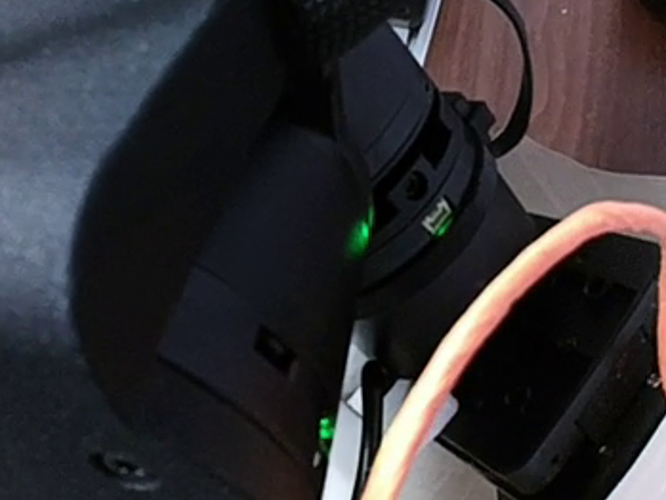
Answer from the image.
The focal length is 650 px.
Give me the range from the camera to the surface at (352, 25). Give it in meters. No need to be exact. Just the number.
0.08

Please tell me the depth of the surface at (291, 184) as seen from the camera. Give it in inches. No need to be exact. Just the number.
3

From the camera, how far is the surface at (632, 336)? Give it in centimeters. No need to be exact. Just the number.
14

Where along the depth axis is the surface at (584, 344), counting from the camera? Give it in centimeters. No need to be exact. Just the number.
14

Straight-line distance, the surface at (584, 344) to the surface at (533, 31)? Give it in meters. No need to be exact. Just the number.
0.40

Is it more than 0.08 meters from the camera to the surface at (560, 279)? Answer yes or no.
yes

